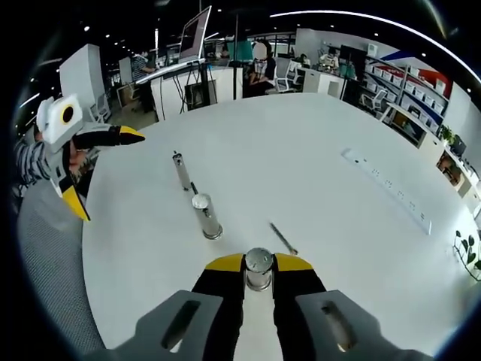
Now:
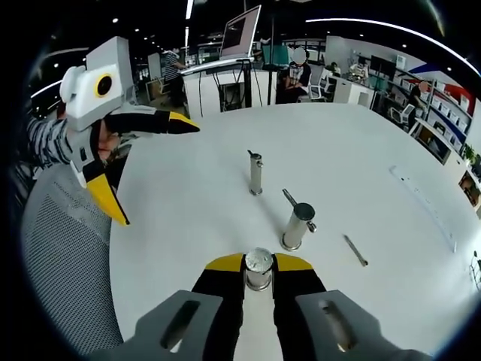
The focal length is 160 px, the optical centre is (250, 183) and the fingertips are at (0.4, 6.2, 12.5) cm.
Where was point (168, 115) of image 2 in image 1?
[119, 130]
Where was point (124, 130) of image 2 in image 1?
[87, 146]
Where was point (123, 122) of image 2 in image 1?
[86, 140]
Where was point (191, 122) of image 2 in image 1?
[137, 133]
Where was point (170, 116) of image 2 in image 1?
[120, 131]
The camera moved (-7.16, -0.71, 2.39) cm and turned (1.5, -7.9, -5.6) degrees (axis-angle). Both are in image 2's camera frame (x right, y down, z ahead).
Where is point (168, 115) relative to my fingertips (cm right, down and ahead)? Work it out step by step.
Same point in image 1: (119, 130)
Lens distortion: too large to triangulate
Depth by eye ≈ 17.8 cm
Right of the camera ≈ -10.8 cm
Down from the camera ≈ -9.1 cm
Offset = (right, down, depth) − fingertips = (-10.8, -9.1, 17.8) − (0.4, 6.2, 12.5) = (-11.2, -15.3, 5.3) cm
Would closing now pinch that exact spot? no
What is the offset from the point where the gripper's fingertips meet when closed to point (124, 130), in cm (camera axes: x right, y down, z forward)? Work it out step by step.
Same point in image 1: (87, 146)
Lens distortion: too large to triangulate
Depth by eye ≈ 15.3 cm
Right of the camera ≈ -16.7 cm
Down from the camera ≈ -7.1 cm
Offset = (right, down, depth) − fingertips = (-16.7, -7.1, 15.3) − (0.4, 6.2, 12.5) = (-17.1, -13.3, 2.8) cm
Would closing now pinch that exact spot? no
